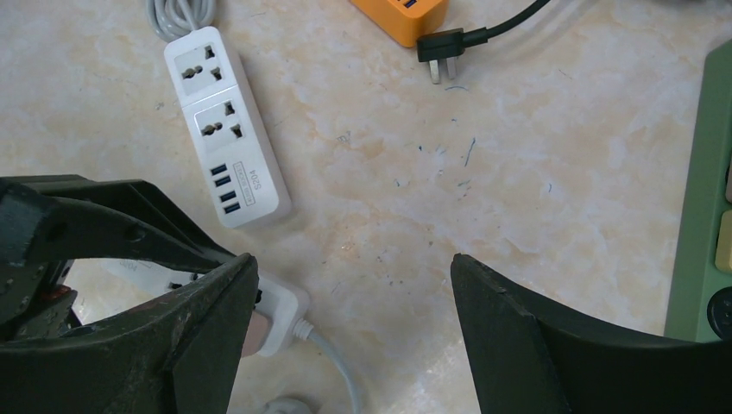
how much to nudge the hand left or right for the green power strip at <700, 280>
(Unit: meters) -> Right 0.223 m
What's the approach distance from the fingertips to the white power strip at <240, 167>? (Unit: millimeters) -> Roughly 122 mm
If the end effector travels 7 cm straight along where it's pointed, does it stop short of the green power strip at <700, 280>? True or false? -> False
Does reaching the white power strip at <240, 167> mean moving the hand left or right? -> Left
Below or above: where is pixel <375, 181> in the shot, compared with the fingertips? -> Above
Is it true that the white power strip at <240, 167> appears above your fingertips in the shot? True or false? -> True
